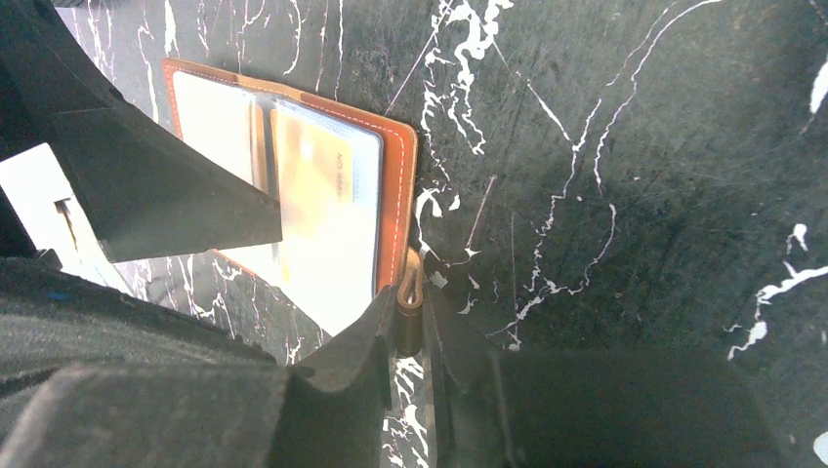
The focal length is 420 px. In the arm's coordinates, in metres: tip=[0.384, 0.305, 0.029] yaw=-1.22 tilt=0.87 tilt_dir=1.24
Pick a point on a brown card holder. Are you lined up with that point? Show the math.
Brown card holder: pixel (397, 134)
Where the gripper would land if lowered straight down: (413, 277)
Offset right in the picture ≈ -0.001 m
Offset up in the picture ≈ 0.053 m
Picture right, in the arm's axes = (cos(yaw), sin(yaw)) = (cos(-1.22), sin(-1.22)) = (0.344, -0.939)
Picture up, in the arm's axes = (-sin(yaw), cos(yaw)) = (0.939, 0.344)
Move = offset right × picture right + offset up × picture up = -0.001 × (0.344, -0.939) + 0.053 × (0.939, 0.344) = (0.049, 0.019) m
New position = tip + move = (0.384, 0.305) + (0.049, 0.019) = (0.433, 0.324) m
Distance to move = √(0.049² + 0.019²) = 0.053 m
Lined up (within 0.02 m)? 0.053 ≥ 0.02, so no
